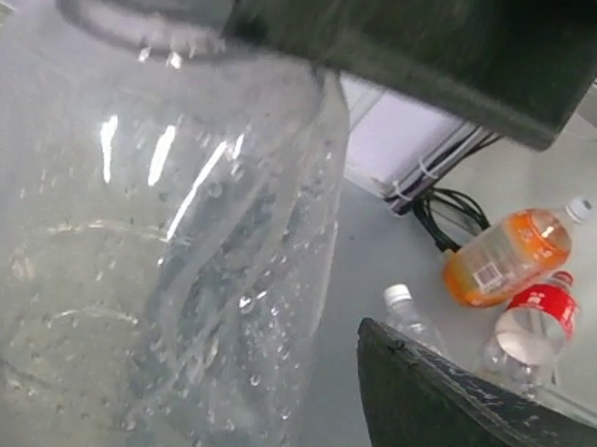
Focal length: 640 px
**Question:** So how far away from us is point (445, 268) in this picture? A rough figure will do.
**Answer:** 94 centimetres

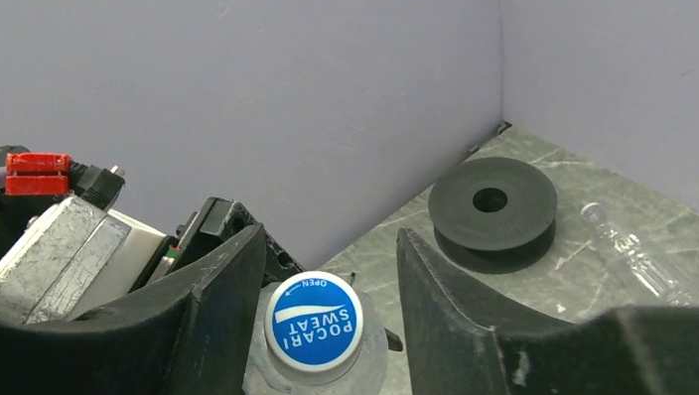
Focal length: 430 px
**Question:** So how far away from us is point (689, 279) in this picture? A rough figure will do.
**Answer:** 60 centimetres

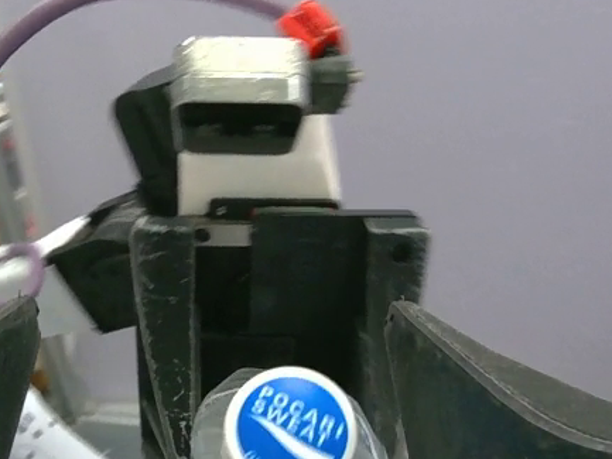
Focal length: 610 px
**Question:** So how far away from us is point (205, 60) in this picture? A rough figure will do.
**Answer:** 18 centimetres

